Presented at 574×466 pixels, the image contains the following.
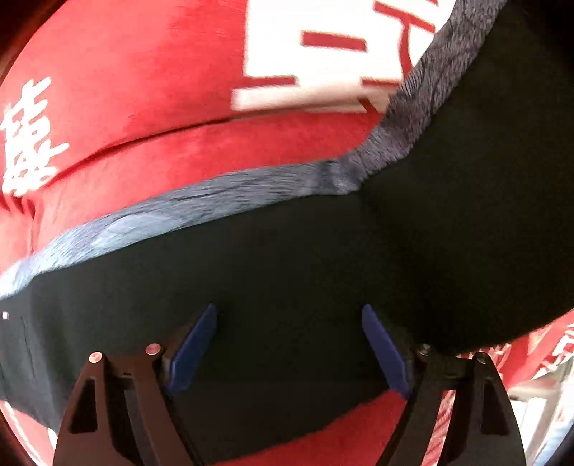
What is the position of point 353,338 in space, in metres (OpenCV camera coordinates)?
(0.036, 0.053, 0.113)

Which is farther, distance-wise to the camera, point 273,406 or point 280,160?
point 280,160

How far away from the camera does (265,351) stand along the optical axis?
0.11 m

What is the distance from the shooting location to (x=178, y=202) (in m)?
0.13

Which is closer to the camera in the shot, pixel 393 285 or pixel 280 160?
pixel 393 285

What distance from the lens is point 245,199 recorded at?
0.452 feet

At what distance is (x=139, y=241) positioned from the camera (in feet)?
0.42

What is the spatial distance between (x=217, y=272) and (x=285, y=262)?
0.133ft

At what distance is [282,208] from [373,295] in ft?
0.26

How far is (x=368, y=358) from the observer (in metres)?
0.11

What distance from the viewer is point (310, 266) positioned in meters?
0.13

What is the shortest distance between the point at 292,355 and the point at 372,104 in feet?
0.91

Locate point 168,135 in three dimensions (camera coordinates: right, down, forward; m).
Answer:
(-0.126, -0.114, 0.186)

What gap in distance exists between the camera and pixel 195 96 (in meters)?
0.14

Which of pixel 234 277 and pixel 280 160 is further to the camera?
pixel 280 160

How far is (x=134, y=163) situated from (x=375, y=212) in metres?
0.23

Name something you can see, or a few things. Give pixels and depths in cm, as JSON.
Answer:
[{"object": "heathered grey ribbed waistband", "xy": [201, 207], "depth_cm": 13.2}]

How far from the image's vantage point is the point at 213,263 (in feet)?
0.41
